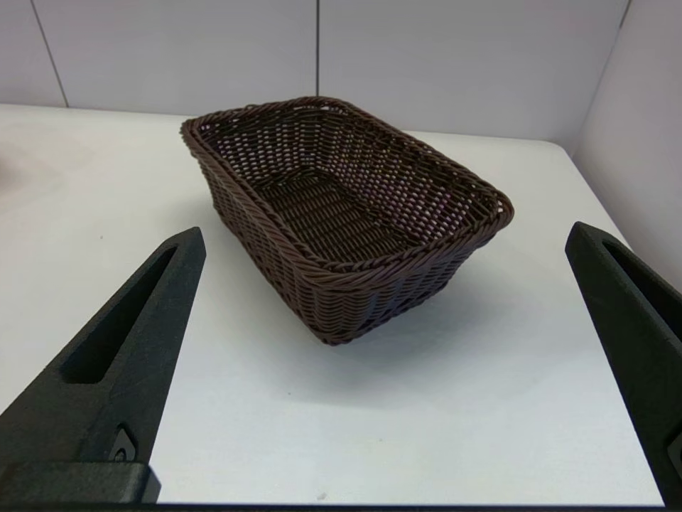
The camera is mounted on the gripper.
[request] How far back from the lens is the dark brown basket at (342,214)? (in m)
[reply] Maybe 0.490 metres.
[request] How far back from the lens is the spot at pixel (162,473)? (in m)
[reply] Maybe 0.274 metres.
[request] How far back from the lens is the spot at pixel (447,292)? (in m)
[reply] Maybe 0.411 metres.
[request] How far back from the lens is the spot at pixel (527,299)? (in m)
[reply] Maybe 0.407 metres.
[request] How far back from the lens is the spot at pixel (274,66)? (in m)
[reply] Maybe 0.665 metres.
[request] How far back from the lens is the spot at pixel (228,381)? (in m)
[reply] Maybe 0.328 metres.
